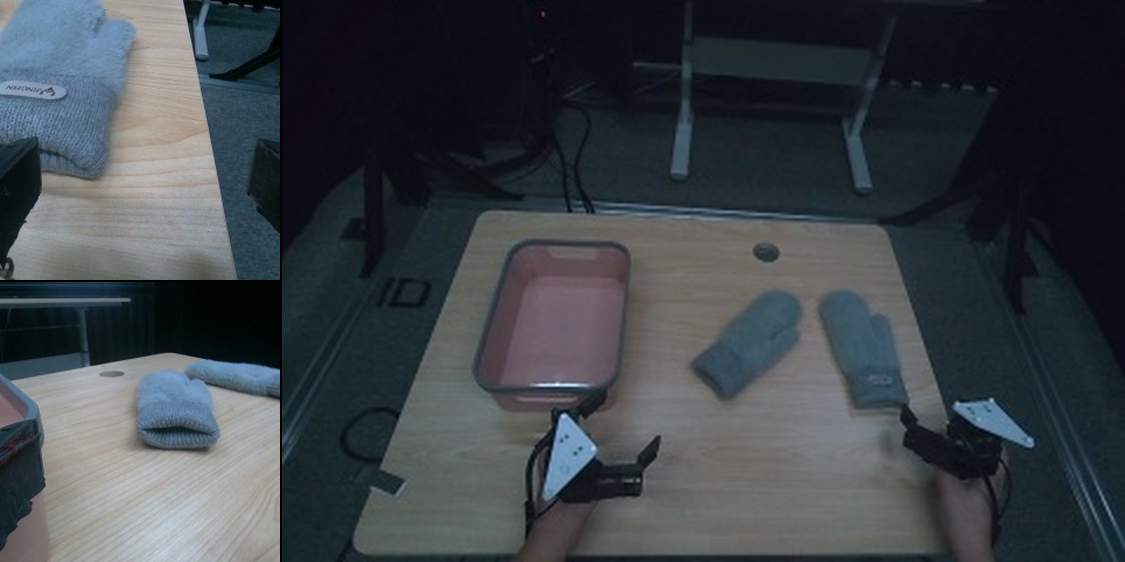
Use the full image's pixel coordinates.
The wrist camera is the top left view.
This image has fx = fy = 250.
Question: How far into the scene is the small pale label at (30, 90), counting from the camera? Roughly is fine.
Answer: Depth: 13cm.

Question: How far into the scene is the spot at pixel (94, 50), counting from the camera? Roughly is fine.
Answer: Depth: 18cm.

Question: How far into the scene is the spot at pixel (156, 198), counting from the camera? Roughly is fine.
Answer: Depth: 14cm.

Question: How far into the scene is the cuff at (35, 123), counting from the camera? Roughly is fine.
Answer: Depth: 12cm.

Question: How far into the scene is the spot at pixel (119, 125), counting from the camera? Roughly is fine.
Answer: Depth: 17cm.

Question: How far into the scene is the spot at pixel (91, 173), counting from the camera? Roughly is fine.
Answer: Depth: 13cm.

